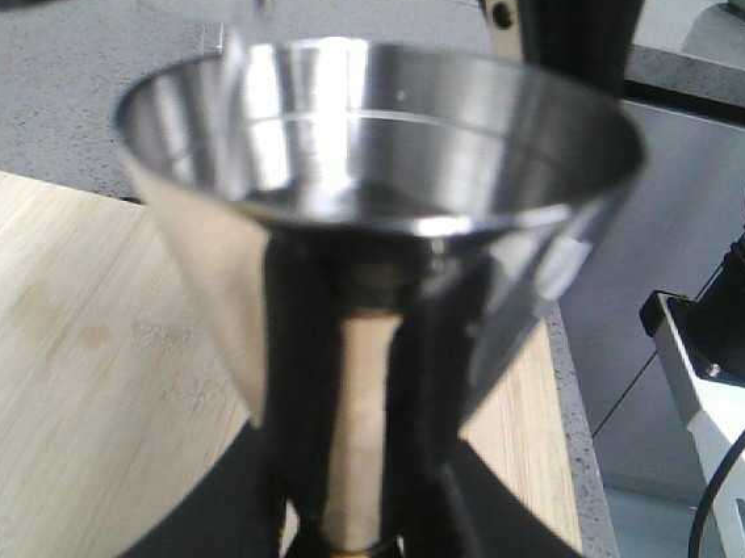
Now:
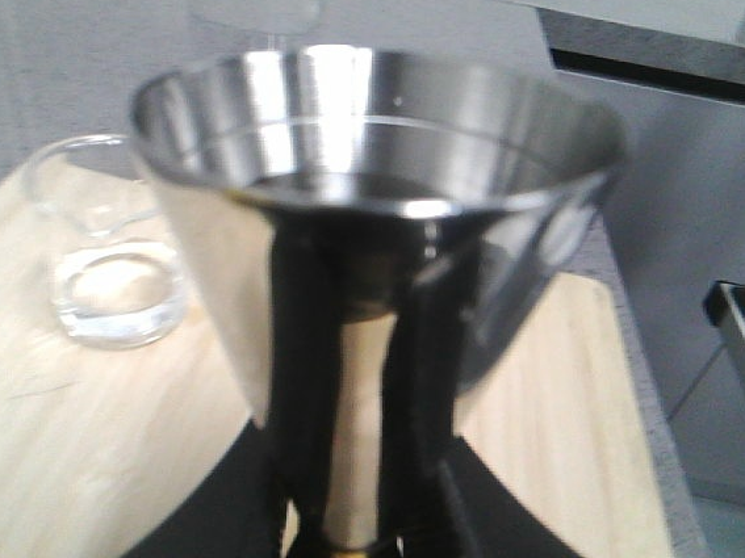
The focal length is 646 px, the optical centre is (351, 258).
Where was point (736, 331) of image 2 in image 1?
[671, 342]
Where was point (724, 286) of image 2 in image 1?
[661, 296]
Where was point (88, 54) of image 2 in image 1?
[11, 39]
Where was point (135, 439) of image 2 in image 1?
[16, 478]
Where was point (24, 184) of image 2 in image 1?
out of view
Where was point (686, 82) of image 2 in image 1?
[633, 89]
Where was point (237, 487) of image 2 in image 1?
on the gripper
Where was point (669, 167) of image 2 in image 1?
hidden
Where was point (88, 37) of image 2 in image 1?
[12, 20]
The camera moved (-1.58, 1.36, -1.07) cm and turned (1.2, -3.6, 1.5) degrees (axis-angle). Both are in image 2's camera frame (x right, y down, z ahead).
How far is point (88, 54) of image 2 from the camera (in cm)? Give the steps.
In image 1: (11, 39)
Lens distortion: small
Without the rotation = (11, 39) rotated by (-1.2, 3.6, -1.5) degrees = (58, 68)
Parallax in x = 58 - 88 = -30 px
Pixels from centre = 58 - 351 = -293 px
Depth = (focal length * move right - pixels from centre * move ahead) / parallax = (646 * (-1.58) - (-293) * (-1.07)) / (-30) = (-1020.68 - 313.51) / (-30) = -1334.19 / (-30) = 44.5 cm
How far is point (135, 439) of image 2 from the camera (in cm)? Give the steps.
In image 1: (16, 478)
Lens distortion: small
Without the rotation = (16, 478) rotated by (-1.2, 3.6, -1.5) degrees = (70, 494)
Parallax in x = 70 - 135 = -65 px
Pixels from centre = 70 - 351 = -281 px
Depth = (focal length * move right - pixels from centre * move ahead) / parallax = (646 * (-1.58) - (-281) * (-1.07)) / (-65) = (-1020.68 - 300.67) / (-65) = -1321.35 / (-65) = 20.3 cm
